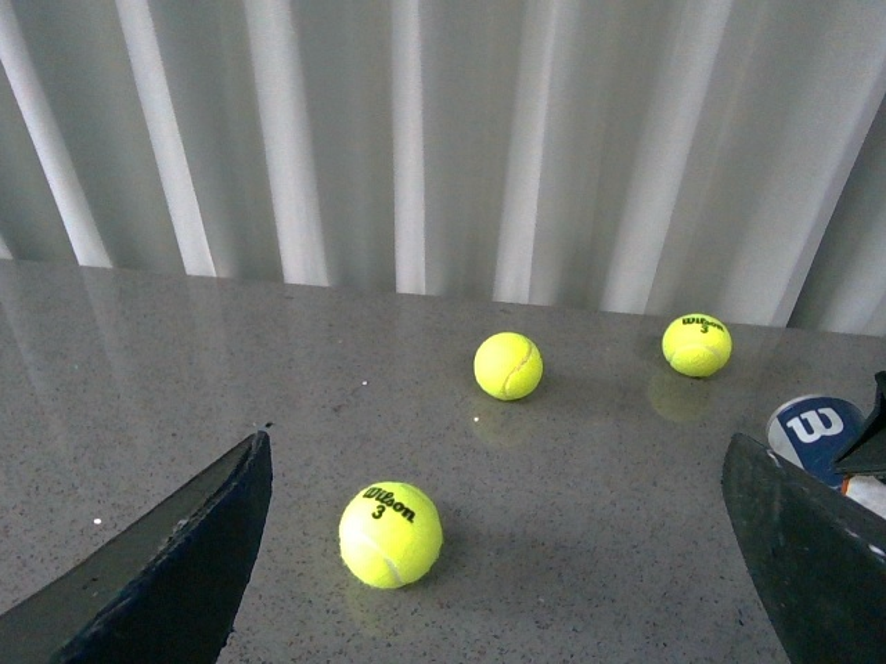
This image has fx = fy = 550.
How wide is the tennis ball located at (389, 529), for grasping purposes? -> 6.7 cm
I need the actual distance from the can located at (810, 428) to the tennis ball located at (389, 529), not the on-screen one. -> 27.7 cm
